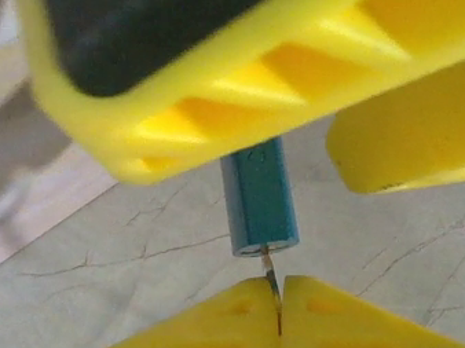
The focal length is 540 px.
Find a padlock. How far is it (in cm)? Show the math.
Location: (259, 202)
Edge pixels: (225, 204), (290, 192)
Size in pixels = √((290 − 225)² + (204 − 192)²) = 66 px
Real size ≈ 1.1 cm
Distance = focal length × real size ÷ size in pixels = 540 × 1.1 ÷ 66 = 9.0 cm
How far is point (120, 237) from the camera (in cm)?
14.3
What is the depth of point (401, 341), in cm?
7.0
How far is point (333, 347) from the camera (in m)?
0.071
